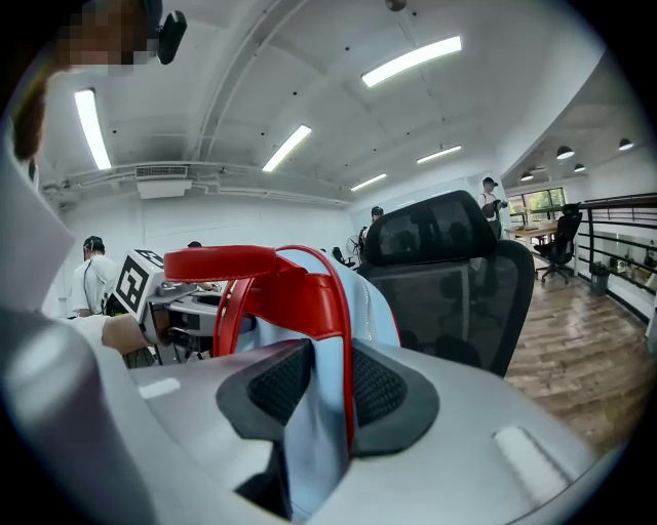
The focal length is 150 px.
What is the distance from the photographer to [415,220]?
15.11 inches

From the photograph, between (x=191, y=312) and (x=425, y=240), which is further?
(x=425, y=240)

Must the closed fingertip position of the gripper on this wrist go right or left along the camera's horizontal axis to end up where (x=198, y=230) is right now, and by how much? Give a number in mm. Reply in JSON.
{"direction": "left", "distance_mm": 2663}

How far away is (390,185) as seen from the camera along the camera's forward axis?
4.821m

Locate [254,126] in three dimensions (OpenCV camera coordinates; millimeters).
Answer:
(-1329, -2464, 2068)

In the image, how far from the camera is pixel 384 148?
378.0cm

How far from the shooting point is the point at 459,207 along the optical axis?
27.6cm

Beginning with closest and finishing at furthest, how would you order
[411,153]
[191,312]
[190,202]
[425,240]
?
[191,312] < [425,240] < [190,202] < [411,153]

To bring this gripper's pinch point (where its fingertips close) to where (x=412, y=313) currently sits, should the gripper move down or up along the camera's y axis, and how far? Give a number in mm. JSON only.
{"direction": "down", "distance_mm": 92}

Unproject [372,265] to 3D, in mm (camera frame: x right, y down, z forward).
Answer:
(150, 4, 520)

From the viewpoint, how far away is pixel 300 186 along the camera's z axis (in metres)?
4.146

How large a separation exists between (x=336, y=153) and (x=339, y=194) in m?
1.736

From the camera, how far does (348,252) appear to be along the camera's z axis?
5.951 m

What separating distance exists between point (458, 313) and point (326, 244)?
4965mm

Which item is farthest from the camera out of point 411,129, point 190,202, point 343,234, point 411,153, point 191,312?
point 343,234

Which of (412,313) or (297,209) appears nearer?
(412,313)

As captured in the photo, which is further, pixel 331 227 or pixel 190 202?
pixel 331 227

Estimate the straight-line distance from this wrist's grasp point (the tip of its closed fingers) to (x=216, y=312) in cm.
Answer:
12.4

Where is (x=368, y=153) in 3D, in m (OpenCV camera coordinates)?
(1.185, -3.318, 3.979)

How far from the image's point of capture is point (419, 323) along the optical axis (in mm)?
394

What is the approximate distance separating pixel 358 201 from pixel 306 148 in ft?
9.972

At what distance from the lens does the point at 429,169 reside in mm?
3936

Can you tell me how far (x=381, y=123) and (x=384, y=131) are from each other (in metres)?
0.366

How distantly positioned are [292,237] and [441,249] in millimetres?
4181

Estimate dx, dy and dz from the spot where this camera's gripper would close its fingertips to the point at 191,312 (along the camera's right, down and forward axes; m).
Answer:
(-0.142, 0.000, 0.026)

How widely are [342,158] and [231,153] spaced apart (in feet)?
9.664

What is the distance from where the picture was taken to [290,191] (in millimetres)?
3903
